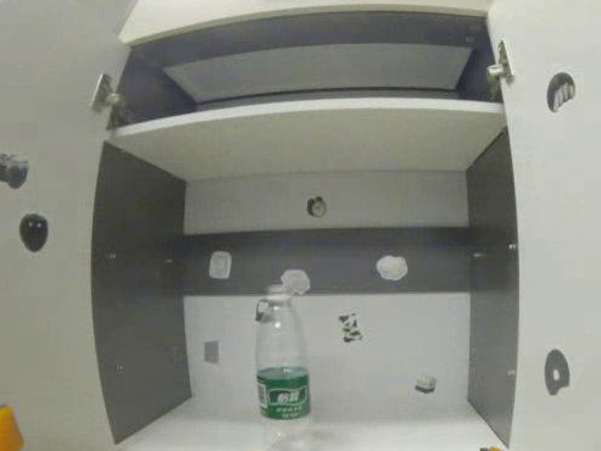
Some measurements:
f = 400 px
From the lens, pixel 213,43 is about 46 cm away.
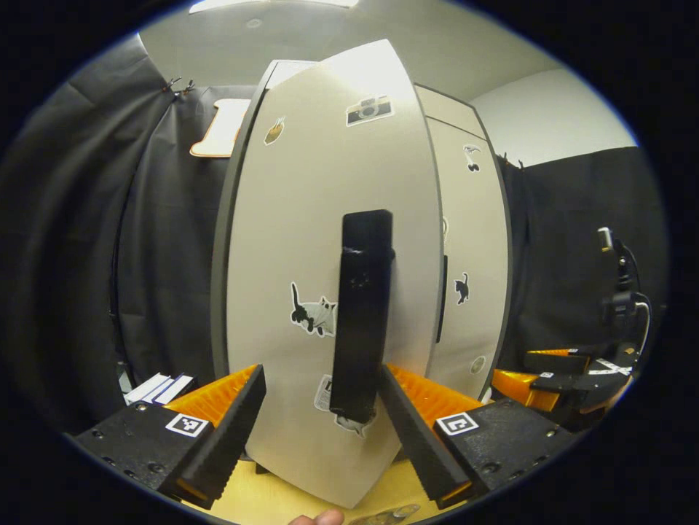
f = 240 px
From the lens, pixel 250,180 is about 25 cm away.
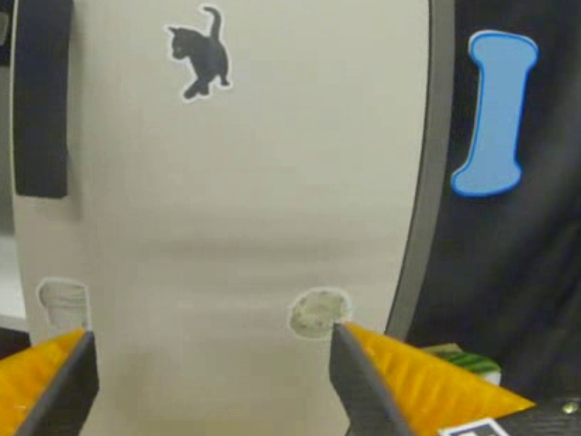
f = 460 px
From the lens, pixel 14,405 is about 9 cm away.
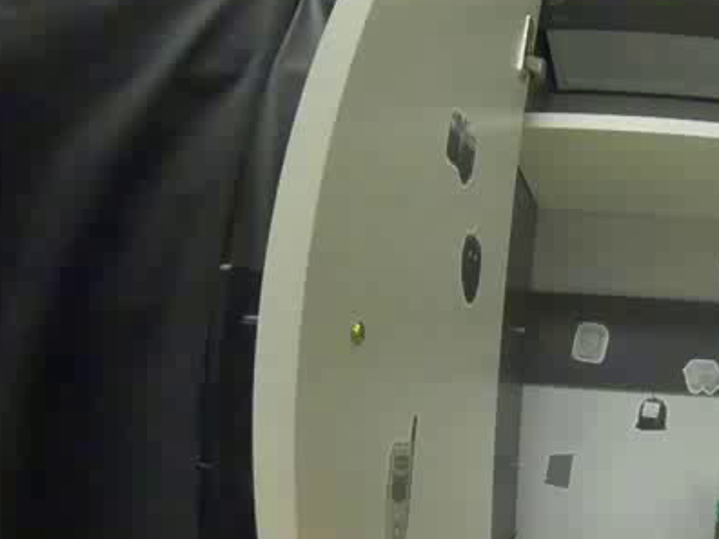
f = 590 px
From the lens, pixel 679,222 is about 58 cm away.
